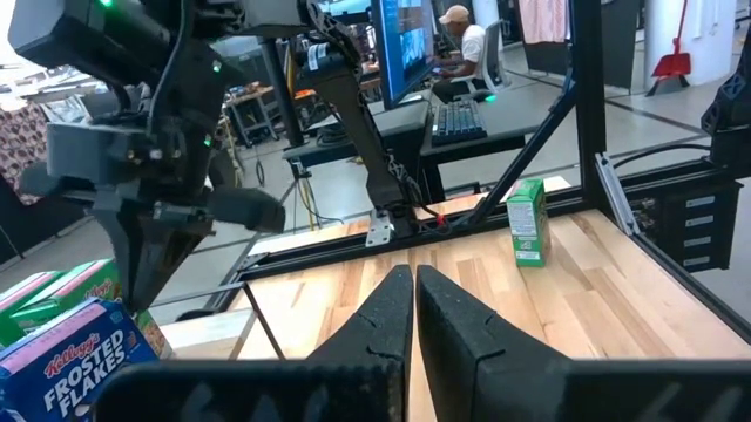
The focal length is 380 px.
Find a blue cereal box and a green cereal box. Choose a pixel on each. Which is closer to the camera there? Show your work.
Blue cereal box: pixel (59, 363), depth ≈ 23.4 cm
Green cereal box: pixel (525, 203), depth ≈ 55.6 cm
Depths: 23.4 < 55.6
Answer: blue cereal box
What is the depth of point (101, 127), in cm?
22.8
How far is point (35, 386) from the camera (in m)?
0.222
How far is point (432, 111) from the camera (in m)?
1.407
